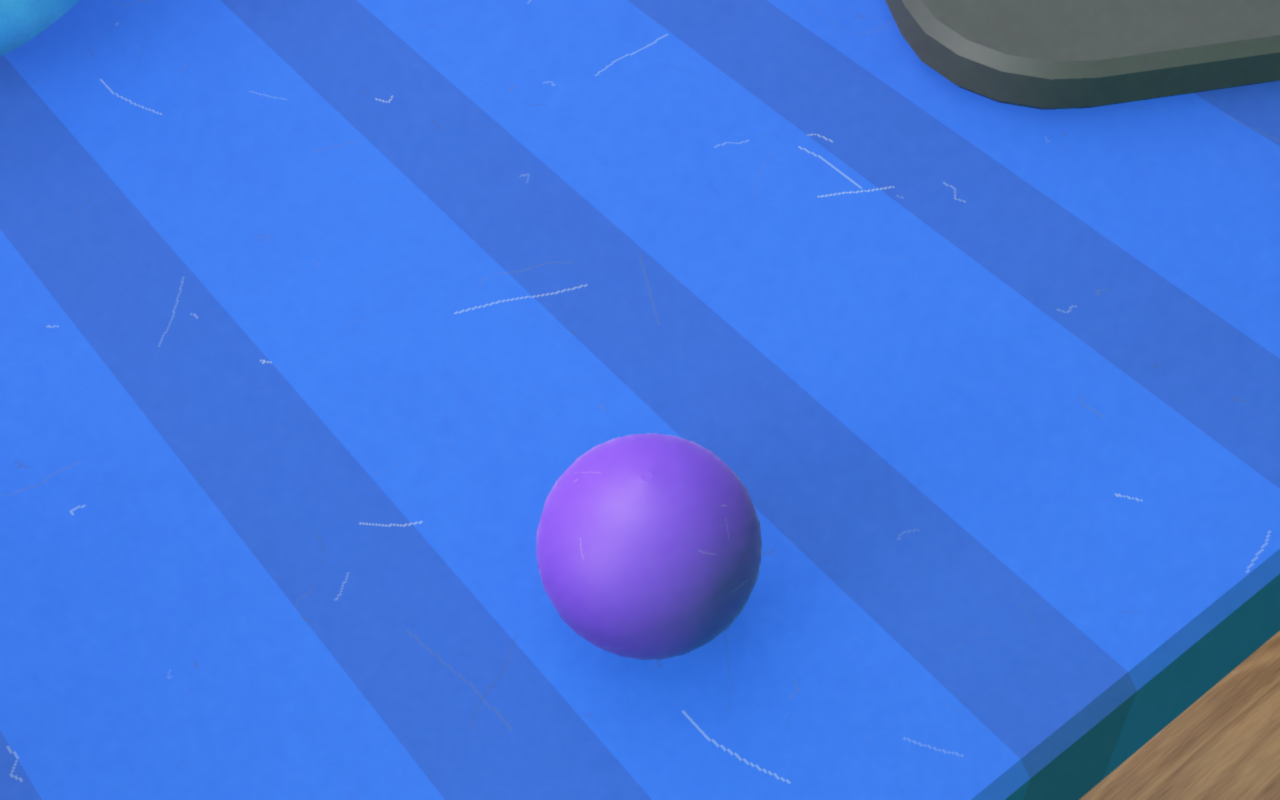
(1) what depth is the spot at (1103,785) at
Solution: ~1027 millimetres
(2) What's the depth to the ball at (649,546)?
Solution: ~191 millimetres
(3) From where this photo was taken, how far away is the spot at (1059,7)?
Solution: ~280 millimetres
